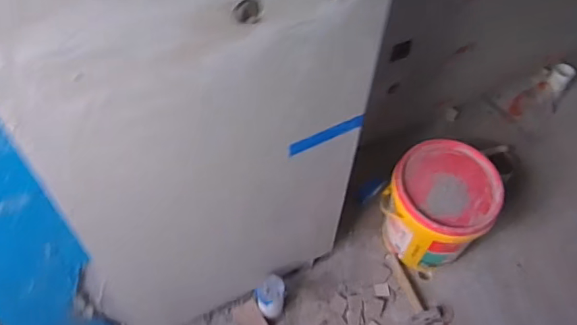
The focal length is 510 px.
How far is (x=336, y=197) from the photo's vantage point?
1352mm

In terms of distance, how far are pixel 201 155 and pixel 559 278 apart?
4.827 feet

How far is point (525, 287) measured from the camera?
1.70 m

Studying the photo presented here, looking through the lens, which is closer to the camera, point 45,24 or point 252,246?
point 45,24

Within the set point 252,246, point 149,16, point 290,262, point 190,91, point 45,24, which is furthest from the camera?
point 290,262

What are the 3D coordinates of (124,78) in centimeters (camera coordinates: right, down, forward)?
(-22.6, -11.7, 71.7)

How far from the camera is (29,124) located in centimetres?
69.8

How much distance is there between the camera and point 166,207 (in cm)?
114.6

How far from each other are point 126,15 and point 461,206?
1102 millimetres

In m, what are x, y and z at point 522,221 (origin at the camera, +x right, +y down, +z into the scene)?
(0.900, 0.228, 1.908)

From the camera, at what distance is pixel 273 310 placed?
5.133 ft

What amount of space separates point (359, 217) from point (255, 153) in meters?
0.82

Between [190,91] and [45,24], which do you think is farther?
[190,91]

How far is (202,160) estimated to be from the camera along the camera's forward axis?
1018 mm

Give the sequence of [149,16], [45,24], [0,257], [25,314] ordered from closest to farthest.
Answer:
[45,24] < [149,16] < [0,257] < [25,314]

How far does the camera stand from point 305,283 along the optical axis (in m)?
1.66

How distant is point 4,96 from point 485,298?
1.50 meters

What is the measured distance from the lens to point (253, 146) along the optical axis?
1.01 m

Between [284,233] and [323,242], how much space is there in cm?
19.0

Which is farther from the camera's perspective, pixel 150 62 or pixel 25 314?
pixel 25 314

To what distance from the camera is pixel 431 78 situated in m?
1.78

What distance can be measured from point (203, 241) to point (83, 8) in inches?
30.65

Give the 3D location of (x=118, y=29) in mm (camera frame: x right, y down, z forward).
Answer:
(-213, -168, 653)
